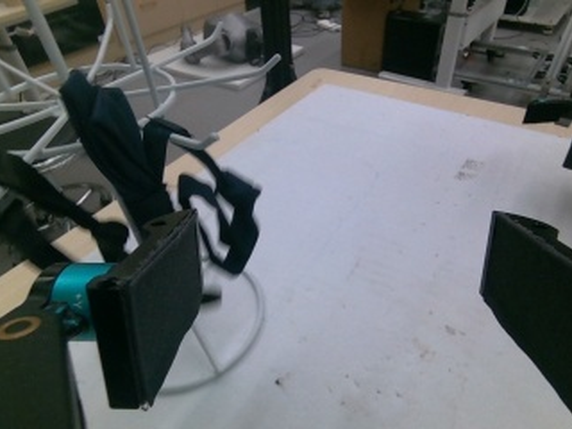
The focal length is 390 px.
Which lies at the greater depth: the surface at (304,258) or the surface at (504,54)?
the surface at (504,54)

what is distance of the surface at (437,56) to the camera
about 1.97 m

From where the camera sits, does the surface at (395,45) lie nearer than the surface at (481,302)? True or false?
false

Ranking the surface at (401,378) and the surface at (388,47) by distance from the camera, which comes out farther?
the surface at (388,47)

